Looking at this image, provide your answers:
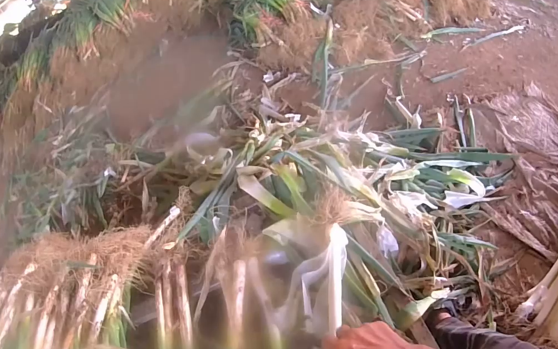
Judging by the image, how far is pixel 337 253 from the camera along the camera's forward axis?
1.951 ft

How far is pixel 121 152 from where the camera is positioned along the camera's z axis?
136.1 cm

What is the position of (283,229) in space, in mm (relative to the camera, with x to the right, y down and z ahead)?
(9, 106, 659)

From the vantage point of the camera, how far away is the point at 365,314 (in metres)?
0.531

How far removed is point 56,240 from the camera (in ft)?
2.107

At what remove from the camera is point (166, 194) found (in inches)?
47.07

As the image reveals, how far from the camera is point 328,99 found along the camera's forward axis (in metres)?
1.307

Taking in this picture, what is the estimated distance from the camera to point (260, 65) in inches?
61.51

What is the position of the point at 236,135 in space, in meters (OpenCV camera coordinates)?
(-0.151, -0.139, 1.210)

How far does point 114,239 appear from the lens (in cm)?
66.9

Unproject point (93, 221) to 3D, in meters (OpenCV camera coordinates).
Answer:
(-0.727, 0.159, 1.199)

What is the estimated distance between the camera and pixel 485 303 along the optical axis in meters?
0.706

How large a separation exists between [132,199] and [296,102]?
0.740 meters
